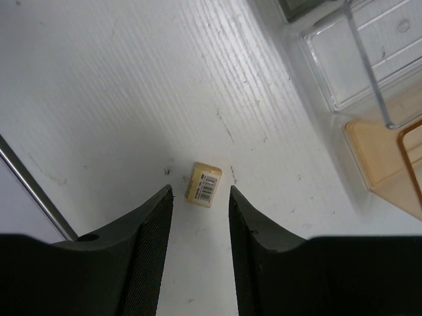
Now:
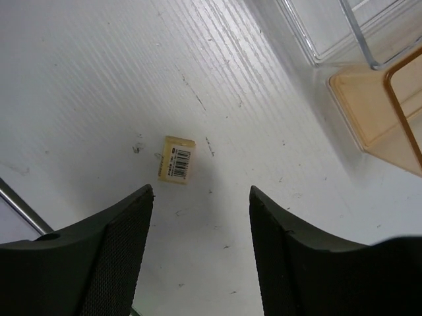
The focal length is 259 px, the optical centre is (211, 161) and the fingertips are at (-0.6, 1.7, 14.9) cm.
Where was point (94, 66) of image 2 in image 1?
[140, 95]
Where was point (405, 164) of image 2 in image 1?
[406, 206]
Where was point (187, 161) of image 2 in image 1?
[213, 187]
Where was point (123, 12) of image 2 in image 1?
[172, 51]
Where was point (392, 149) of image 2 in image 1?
[395, 191]
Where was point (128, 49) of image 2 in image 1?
[172, 82]
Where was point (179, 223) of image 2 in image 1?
[196, 242]
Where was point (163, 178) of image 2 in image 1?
[190, 200]
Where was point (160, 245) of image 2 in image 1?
[177, 261]
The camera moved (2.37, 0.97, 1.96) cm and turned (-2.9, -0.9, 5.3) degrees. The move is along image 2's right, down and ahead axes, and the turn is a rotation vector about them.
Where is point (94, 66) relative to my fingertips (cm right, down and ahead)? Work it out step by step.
Same point in image 1: (140, 95)
Lens distortion: small
Without the rotation = (140, 95) rotated by (2.9, 0.9, -5.3) degrees = (137, 88)
Disparity in x = 137 − 94 = 43 px
Pixels from centre = 137 − 211 = -74 px
Depth = (focal length × move right − pixels from centre × move ahead) ÷ disparity = (259 × 2.37 − (-74) × 1.96) ÷ 43 = (613.83 − (-145.04)) ÷ 43 = 758.87 ÷ 43 = 17.6 cm
Right of the camera = (x − centre x) × depth ÷ focal length = (94 − 211) × 17.6 ÷ 259 = -8.0 cm
Down from the camera = (y − centre y) × depth ÷ focal length = (66 − 161) × 17.6 ÷ 259 = -6.5 cm
From the fingertips = (right, down, depth) − fingertips = (-8.0, -6.5, 17.6) − (-0.6, 1.7, 14.9) = (-7.4, -8.2, 2.7) cm
Between the fingers? no
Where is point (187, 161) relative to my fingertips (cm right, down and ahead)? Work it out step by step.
Same point in image 1: (213, 187)
Lens distortion: small
Without the rotation = (213, 187) rotated by (2.9, 0.9, -5.3) degrees = (219, 173)
Disparity in x = 219 − 187 = 32 px
Pixels from centre = 219 − 211 = 8 px
Depth = (focal length × move right − pixels from centre × move ahead) ÷ disparity = (259 × 2.37 − 8 × 1.96) ÷ 32 = (613.83 − 15.68) ÷ 32 = 598.15 ÷ 32 = 18.7 cm
Right of the camera = (x − centre x) × depth ÷ focal length = (187 − 211) × 18.7 ÷ 259 = -1.7 cm
Down from the camera = (y − centre y) × depth ÷ focal length = (161 − 161) × 18.7 ÷ 259 = 0.0 cm
From the fingertips = (right, down, depth) − fingertips = (-1.7, 0.0, 18.7) − (-0.6, 1.7, 14.9) = (-1.1, -1.7, 3.8) cm
Between the fingers? no
